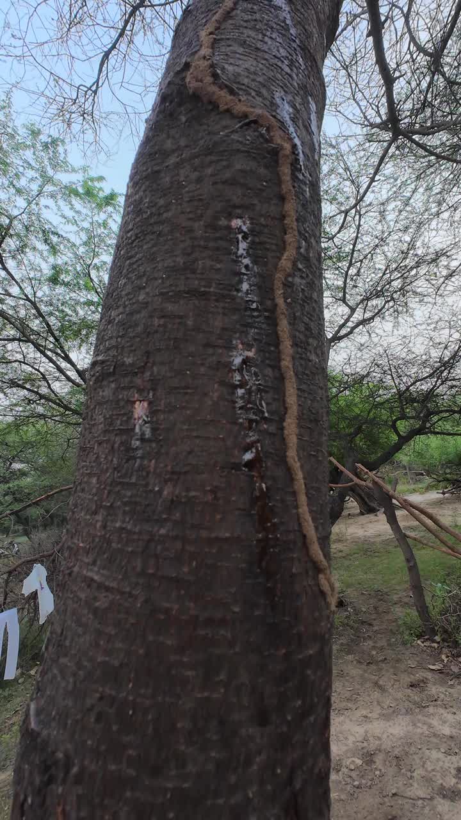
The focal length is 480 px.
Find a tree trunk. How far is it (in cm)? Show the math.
Pixel: (408, 560)
Edges: (380, 488), (434, 637)
Apparent span = √((434 − 380)² + (637 − 488)²) = 158 px
Real span ≈ 110.0 cm
Depth = focal length × real span / apparent span = 480 × 110.0 / 158 = 334.2 cm
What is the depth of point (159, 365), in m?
0.869
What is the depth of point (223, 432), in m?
0.848
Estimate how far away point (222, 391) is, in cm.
85.8
